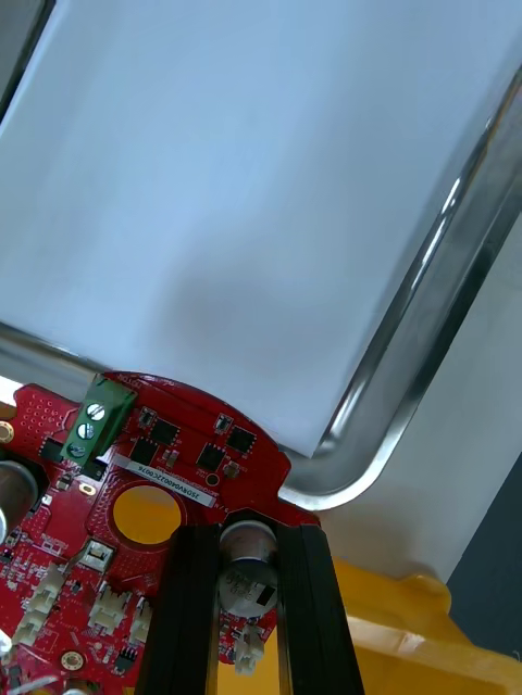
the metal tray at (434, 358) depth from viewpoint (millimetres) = 216
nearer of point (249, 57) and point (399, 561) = point (249, 57)
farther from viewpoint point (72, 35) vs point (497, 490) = point (497, 490)
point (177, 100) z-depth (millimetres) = 203
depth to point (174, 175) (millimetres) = 209
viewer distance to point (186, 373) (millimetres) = 226
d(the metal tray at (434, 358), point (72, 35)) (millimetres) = 230
